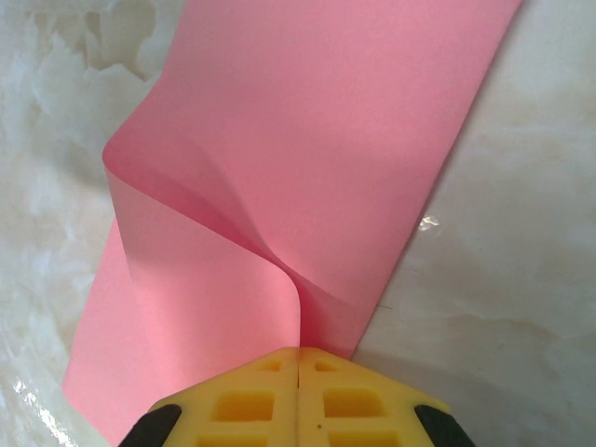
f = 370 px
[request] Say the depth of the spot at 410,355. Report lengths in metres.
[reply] Roughly 0.083 metres.
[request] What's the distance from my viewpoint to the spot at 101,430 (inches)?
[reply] Roughly 5.2 inches.
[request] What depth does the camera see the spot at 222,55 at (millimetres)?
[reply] Roughly 107 millimetres.
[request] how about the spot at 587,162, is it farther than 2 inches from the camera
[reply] Yes.
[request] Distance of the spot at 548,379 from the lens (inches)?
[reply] Roughly 2.8 inches.
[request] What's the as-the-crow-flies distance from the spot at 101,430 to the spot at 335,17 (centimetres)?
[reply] Roughly 15.6 centimetres.
